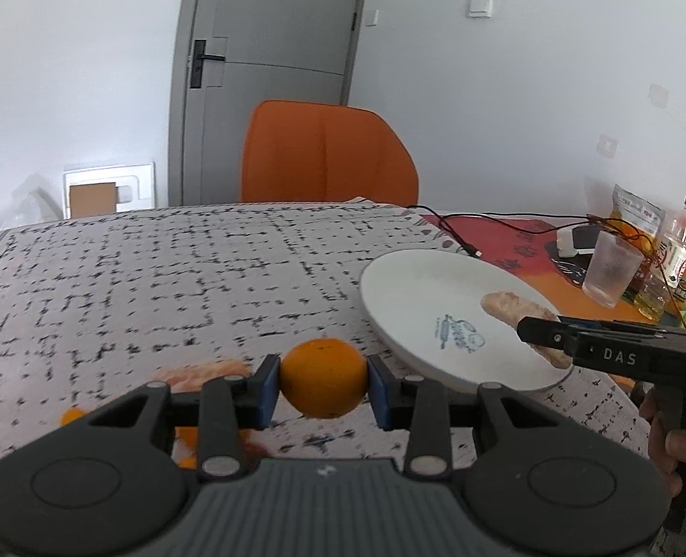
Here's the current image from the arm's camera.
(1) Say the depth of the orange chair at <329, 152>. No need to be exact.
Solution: That's 32 inches.
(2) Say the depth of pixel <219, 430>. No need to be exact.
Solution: That's 3 inches.
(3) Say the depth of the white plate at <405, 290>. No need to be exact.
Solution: That's 13 inches.
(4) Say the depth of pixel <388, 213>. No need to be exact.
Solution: That's 22 inches.
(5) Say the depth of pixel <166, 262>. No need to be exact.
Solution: That's 13 inches.
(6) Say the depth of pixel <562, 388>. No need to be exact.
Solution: That's 10 inches.
